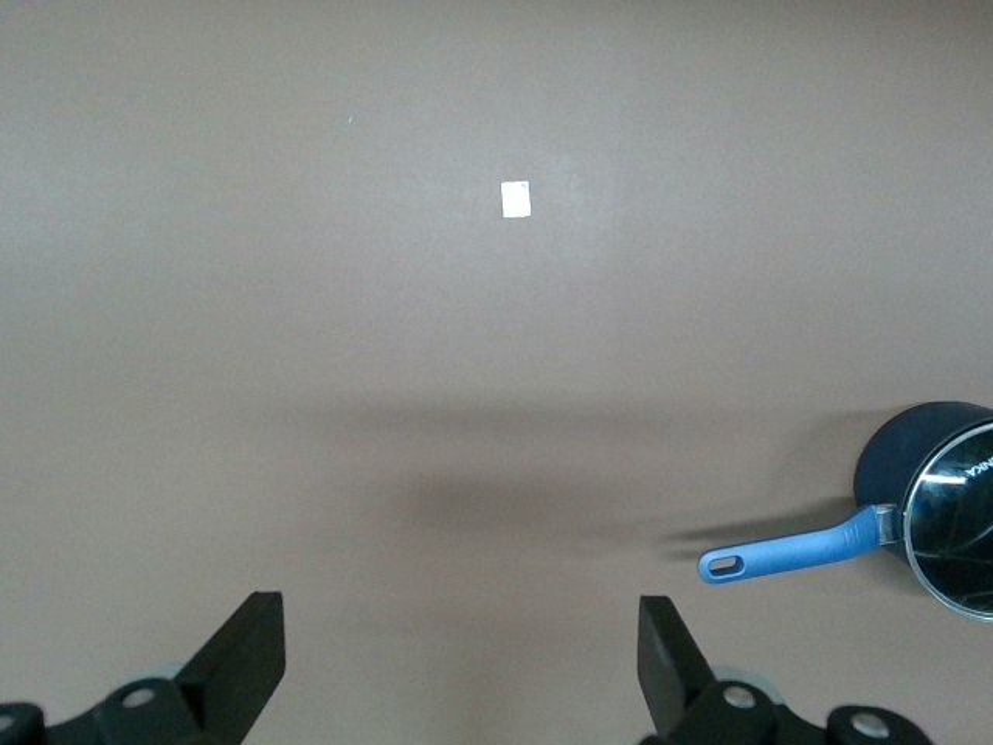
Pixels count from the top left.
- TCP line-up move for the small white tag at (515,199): right by 2.3 centimeters / up by 19.0 centimeters
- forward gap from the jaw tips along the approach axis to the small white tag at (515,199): 39.3 centimeters
